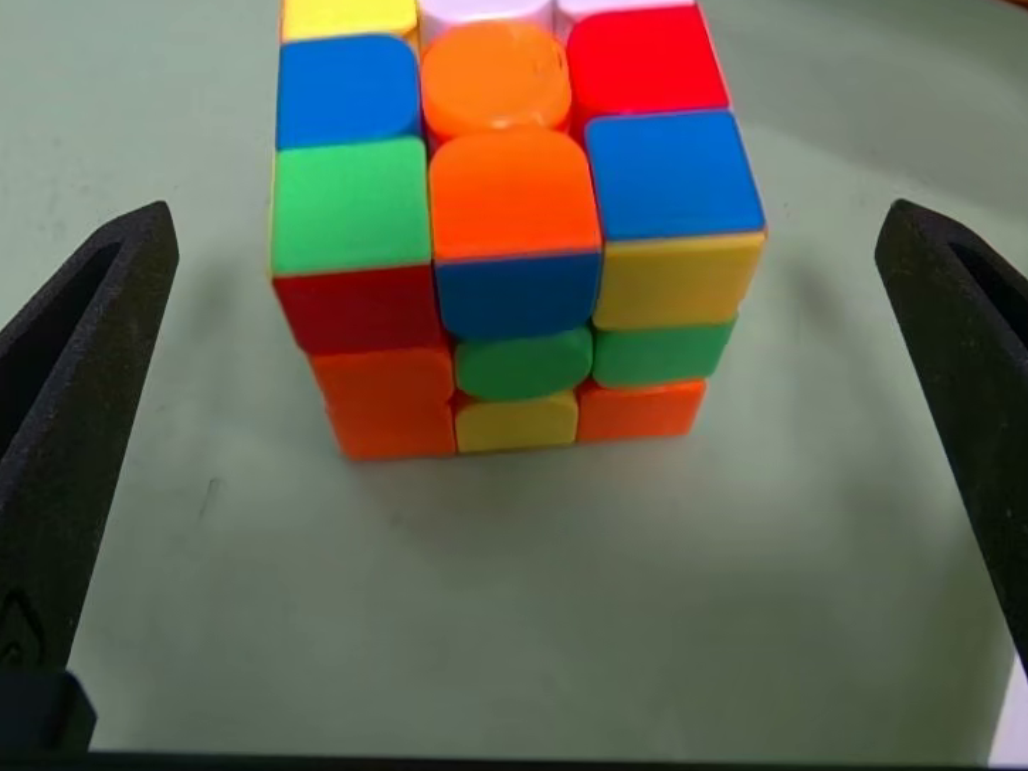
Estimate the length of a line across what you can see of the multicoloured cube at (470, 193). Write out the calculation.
Real size ≈ 5.4 cm
Edge pixels: (273, 211), (750, 169)
Size in the image = √((750 - 273)² + (211 - 169)²) = 479 px
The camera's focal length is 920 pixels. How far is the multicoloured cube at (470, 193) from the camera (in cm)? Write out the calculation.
Distance = focal length · real size / size in the image = 920 · 5.4 / 479 = 10.4 cm
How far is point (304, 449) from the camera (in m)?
0.151
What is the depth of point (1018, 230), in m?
0.166
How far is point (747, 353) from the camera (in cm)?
15.6
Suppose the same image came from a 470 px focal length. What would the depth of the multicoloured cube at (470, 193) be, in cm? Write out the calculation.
Distance = focal length · real size / size in the image = 470 · 5.4 / 479 = 5.3 cm
